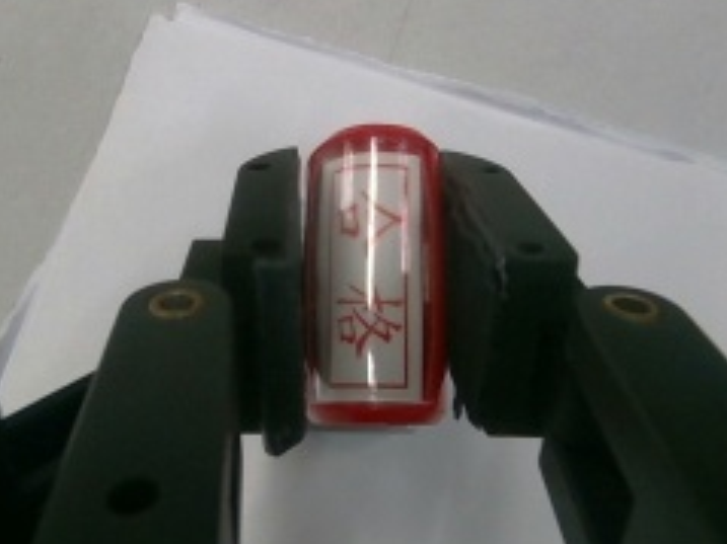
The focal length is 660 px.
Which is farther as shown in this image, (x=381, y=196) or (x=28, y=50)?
(x=28, y=50)

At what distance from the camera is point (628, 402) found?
67 mm

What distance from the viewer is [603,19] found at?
0.16m

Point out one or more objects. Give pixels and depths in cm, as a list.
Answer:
- red stamp (375, 284): 10.2 cm

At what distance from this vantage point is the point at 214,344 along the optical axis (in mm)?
72

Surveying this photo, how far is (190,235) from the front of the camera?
134mm

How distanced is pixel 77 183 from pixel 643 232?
12.3 cm

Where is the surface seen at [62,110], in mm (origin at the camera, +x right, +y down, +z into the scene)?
(-66, -35, 139)

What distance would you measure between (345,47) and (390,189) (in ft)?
0.20

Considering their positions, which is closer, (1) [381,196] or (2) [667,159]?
(1) [381,196]

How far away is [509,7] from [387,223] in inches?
3.26

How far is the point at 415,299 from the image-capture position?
0.337ft

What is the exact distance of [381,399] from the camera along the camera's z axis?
0.330 feet

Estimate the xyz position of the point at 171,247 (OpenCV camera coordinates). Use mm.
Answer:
(-40, -5, 133)

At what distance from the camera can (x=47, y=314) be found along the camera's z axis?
0.13 metres

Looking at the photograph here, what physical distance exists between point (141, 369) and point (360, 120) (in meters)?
0.09

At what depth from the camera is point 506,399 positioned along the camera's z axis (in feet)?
0.30

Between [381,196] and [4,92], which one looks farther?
[4,92]
